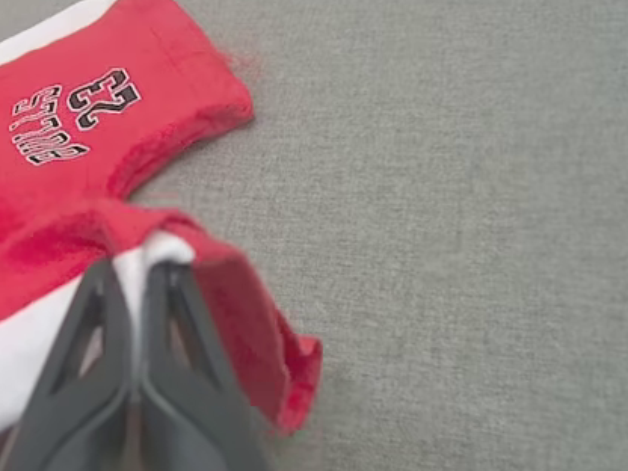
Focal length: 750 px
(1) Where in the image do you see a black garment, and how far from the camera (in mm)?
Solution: No black garment in view
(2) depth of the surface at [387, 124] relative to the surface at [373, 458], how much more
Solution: 71 millimeters
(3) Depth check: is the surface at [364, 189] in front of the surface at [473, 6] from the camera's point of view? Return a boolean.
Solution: True
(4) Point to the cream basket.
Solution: Cream basket not visible
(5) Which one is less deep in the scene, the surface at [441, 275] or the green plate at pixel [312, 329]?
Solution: Not in frame
